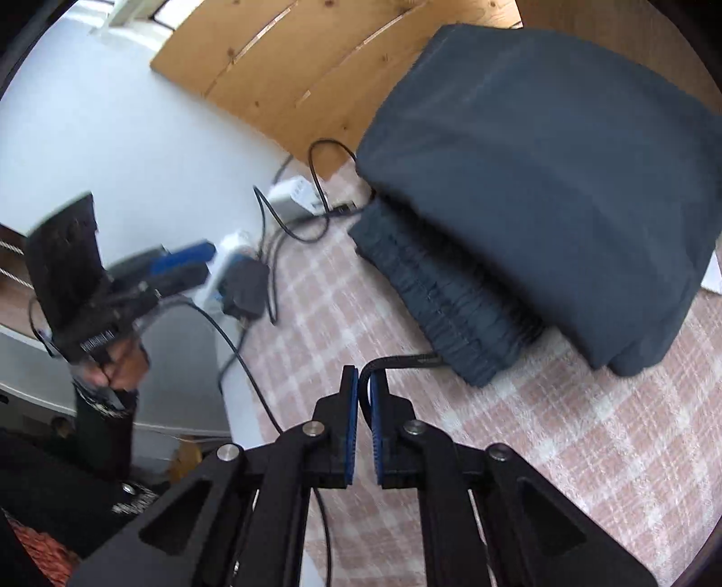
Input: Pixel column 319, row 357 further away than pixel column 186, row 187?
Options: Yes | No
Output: No
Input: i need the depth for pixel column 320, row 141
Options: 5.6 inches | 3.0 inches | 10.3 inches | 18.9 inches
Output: 10.3 inches
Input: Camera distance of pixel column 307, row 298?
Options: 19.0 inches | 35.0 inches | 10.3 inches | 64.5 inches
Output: 10.3 inches
